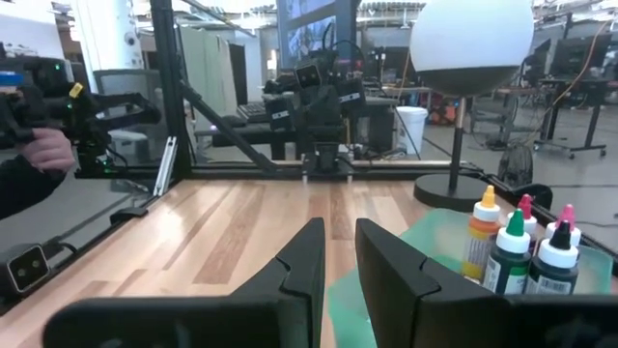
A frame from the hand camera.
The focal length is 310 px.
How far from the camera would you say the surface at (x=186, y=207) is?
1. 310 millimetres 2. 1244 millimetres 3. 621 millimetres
3
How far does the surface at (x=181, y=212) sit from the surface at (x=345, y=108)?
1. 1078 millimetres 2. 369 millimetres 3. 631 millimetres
2
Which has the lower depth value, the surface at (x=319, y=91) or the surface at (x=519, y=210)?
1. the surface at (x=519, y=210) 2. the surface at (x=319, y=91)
1
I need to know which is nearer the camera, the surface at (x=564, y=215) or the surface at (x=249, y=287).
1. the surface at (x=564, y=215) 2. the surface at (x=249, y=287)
2
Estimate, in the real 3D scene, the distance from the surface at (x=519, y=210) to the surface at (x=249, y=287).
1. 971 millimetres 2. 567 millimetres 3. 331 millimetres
3
